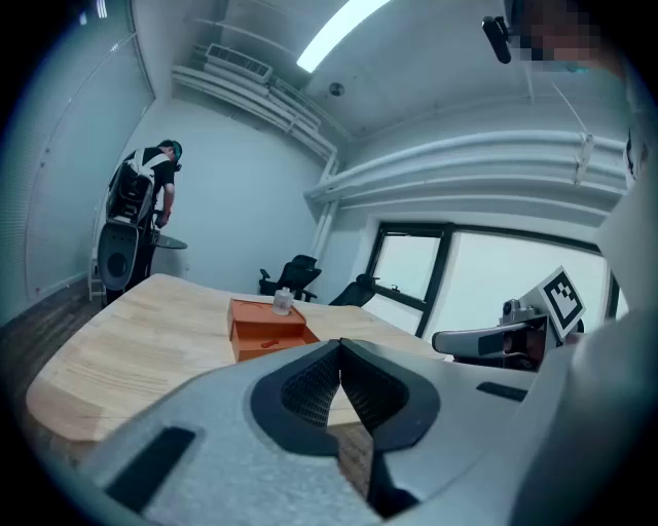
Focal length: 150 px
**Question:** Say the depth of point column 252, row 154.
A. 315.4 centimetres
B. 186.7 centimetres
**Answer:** B

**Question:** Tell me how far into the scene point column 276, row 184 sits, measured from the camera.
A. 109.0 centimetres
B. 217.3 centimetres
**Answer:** B

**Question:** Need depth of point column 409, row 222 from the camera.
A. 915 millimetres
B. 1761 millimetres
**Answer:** B

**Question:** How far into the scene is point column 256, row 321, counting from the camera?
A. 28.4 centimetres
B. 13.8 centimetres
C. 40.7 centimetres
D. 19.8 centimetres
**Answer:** C

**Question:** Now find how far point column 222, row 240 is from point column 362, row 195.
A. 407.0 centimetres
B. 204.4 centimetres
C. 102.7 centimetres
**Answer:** B

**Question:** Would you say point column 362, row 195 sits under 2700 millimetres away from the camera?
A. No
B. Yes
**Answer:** B

